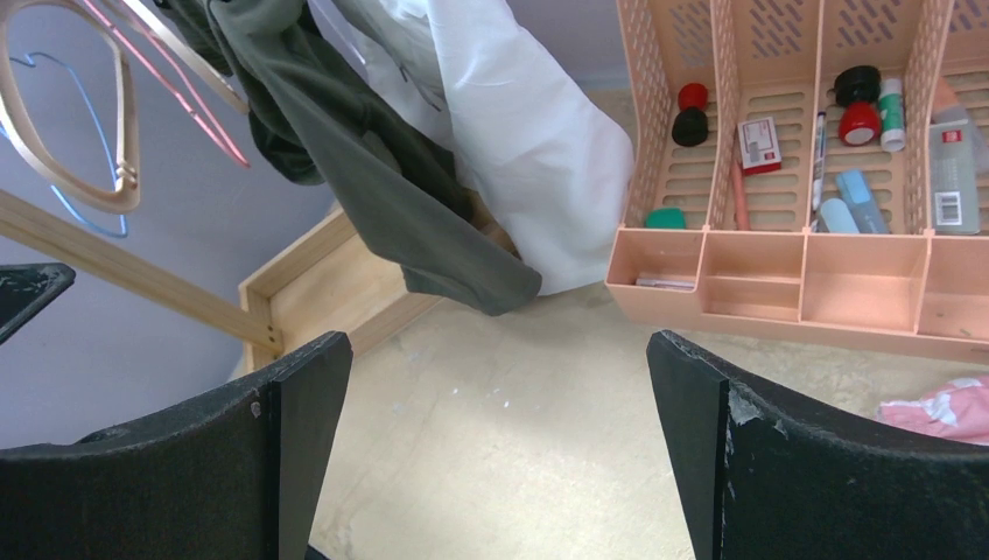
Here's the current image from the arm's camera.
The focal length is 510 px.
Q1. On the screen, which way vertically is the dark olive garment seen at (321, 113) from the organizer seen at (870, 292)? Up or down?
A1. up

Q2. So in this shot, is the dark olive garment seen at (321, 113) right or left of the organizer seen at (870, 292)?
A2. left

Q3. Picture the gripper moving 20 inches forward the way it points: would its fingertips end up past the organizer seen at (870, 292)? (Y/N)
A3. Y

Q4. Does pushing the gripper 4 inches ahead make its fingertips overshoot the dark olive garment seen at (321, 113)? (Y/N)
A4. N

